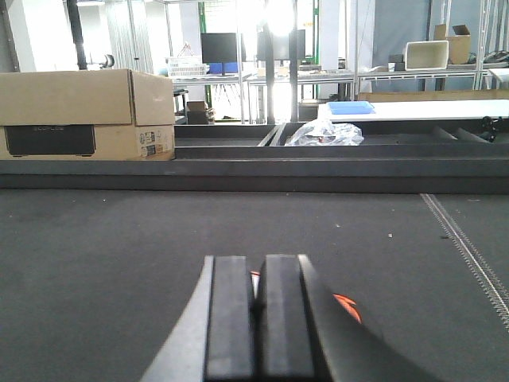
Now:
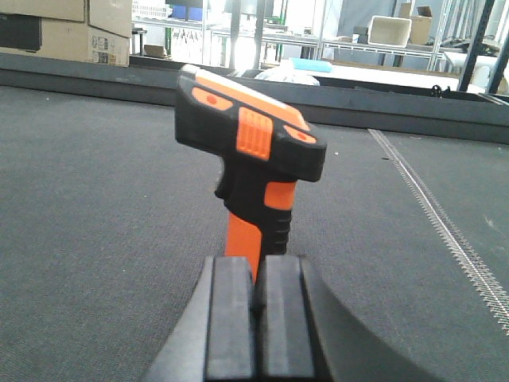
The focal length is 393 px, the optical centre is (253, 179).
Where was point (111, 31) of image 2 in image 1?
[156, 124]
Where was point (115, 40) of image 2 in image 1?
[161, 131]
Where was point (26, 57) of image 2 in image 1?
[83, 162]
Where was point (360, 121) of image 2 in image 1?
[411, 187]
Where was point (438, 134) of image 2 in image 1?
[498, 193]
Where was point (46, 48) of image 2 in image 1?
[100, 151]
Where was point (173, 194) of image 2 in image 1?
hidden
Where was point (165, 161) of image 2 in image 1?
hidden
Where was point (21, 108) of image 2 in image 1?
[82, 216]
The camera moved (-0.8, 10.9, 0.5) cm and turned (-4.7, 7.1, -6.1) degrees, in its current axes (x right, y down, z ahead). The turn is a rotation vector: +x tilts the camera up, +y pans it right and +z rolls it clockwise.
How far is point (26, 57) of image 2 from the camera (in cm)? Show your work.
Match in image 1: (83, 162)
Lens distortion: small
With the camera's turn undone = (83, 162) rotated by (4.7, -7.1, 6.1) degrees = (25, 105)
Parallax in y = 105 − 57 = 48 px
Pixels from centre = 105 − 179 = -74 px
Depth = (focal length × move down − pixels from centre × move ahead) ÷ parallax = (393 × 10.9 − (-74) × 0.5) ÷ 48 = (4283.7 − (-37)) ÷ 48 = 4320.7 ÷ 48 = 90.0 cm
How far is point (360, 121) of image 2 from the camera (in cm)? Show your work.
Match in image 1: (411, 187)
Lens distortion: small
With the camera's turn undone = (411, 187) rotated by (4.7, -7.1, 6.1) degrees = (357, 169)
Parallax in y = 169 − 121 = 48 px
Pixels from centre = 169 − 179 = -10 px
Depth = (focal length × move down − pixels from centre × move ahead) ÷ parallax = (393 × 10.9 − (-10) × 0.5) ÷ 48 = (4283.7 − (-5)) ÷ 48 = 4288.7 ÷ 48 = 89.3 cm
